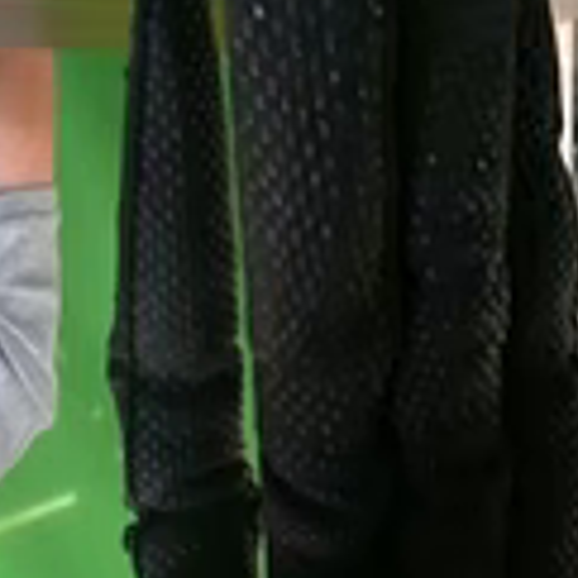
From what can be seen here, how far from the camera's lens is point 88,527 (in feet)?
4.042

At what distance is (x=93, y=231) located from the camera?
1.057 meters

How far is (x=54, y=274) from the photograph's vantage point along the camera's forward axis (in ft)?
2.396

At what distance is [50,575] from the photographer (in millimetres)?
1217

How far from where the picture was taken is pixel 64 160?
1.025 metres

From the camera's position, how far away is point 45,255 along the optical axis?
0.714 meters

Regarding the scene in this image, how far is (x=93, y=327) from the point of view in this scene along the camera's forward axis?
1.109 meters

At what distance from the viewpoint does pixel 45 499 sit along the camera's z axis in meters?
1.176
